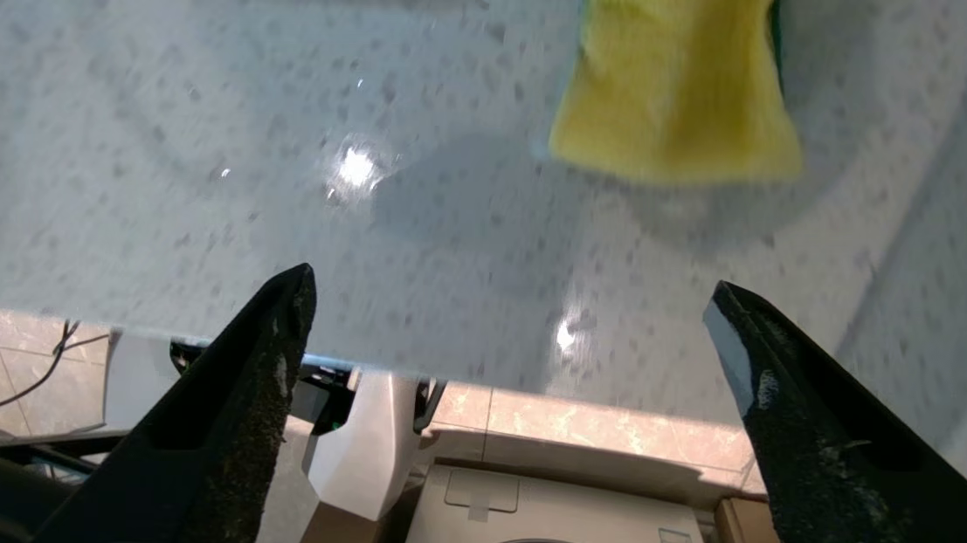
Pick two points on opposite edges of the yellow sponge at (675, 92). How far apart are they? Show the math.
True span ~ 4.4 cm
Endpoints: (564, 92), (782, 92)
Span in pixels = 782 - 564 = 218 px
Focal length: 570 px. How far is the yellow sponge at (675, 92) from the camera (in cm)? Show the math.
Distance from the camera = focal length * true span / span in pixels = 570 * 4.4 / 218 = 11.5 cm
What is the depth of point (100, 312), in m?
0.183
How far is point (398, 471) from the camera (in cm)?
111.4
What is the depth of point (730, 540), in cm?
117.9
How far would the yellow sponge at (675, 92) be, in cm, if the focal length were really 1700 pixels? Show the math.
Distance from the camera = focal length * true span / span in pixels = 1700 * 4.4 / 218 = 34.3 cm
